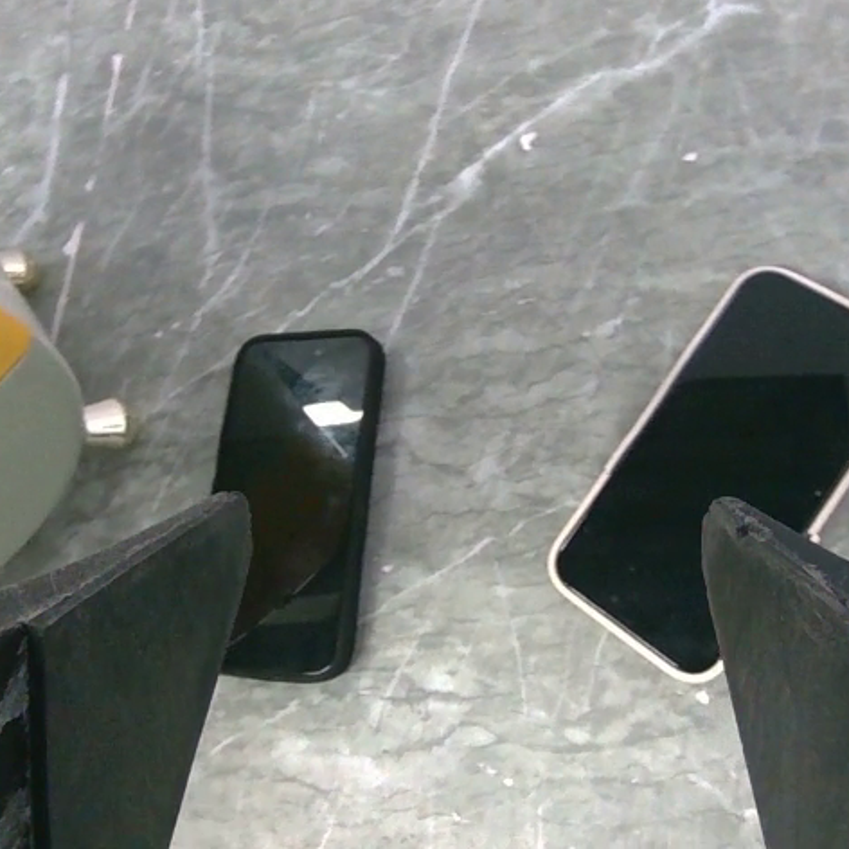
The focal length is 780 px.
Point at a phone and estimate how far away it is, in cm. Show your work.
Location: (795, 373)
Opposite edges: (648, 406), (821, 526)
Size in pixels = √((821 − 648)² + (526 − 406)²) = 211 px
Actual size ≈ 7.5 cm
Depth = focal length × actual size ÷ size in pixels = 780 × 7.5 ÷ 211 = 27.7 cm
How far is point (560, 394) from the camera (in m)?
0.326
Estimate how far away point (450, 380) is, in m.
0.343
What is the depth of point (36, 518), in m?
0.354
